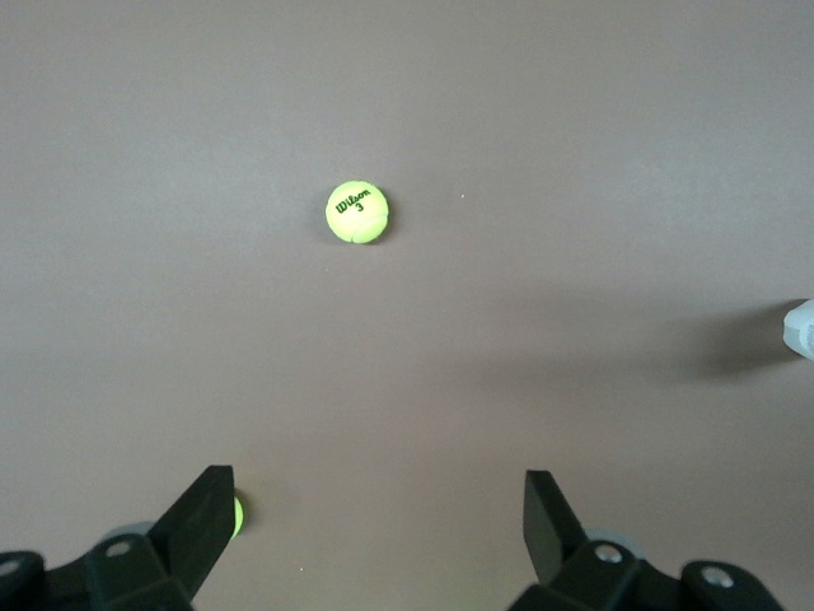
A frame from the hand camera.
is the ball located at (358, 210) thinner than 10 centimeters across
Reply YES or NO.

YES.

